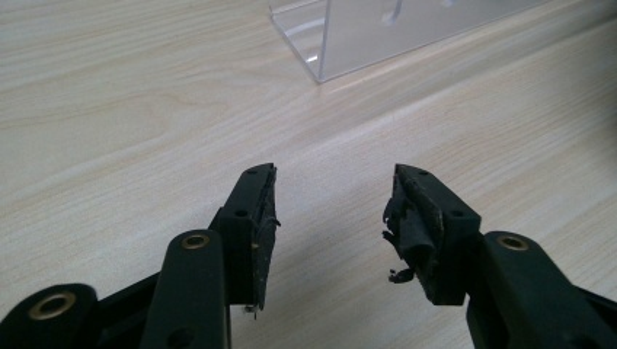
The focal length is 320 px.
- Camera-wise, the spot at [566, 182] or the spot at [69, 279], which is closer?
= spot at [69, 279]
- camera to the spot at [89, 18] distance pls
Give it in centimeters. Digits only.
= 19.6
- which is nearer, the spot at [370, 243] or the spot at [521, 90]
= spot at [370, 243]
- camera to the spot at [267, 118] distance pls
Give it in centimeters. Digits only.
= 16.6
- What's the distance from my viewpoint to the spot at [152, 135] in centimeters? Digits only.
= 15.7
